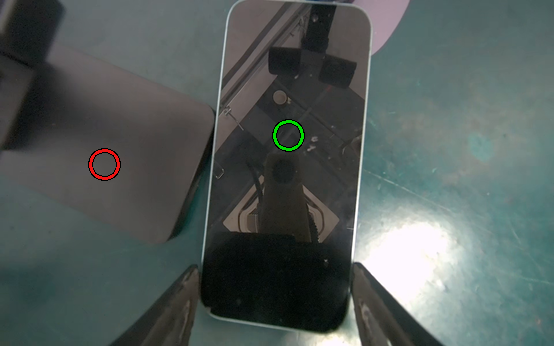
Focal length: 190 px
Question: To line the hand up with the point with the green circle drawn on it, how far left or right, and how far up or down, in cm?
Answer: right: 0.8 cm / up: 5.9 cm

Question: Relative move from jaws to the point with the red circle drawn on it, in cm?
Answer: left: 8.6 cm / up: 4.4 cm / forward: 2.9 cm

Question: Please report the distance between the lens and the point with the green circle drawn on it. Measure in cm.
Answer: around 9.3 cm

